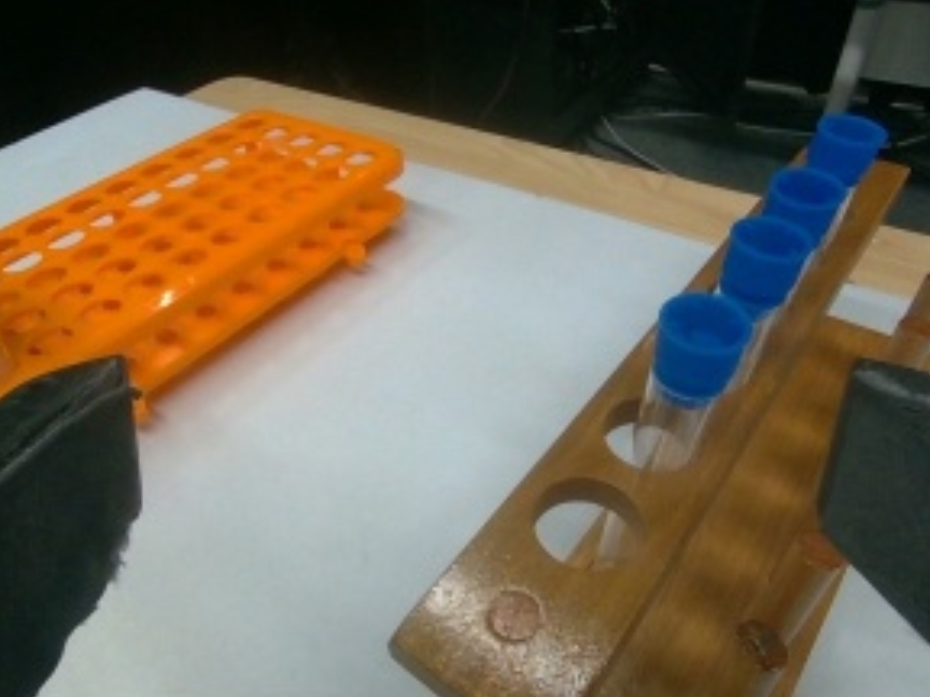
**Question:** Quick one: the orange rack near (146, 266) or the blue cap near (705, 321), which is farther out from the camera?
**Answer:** The orange rack

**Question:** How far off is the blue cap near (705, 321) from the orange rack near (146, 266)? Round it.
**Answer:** 24 cm

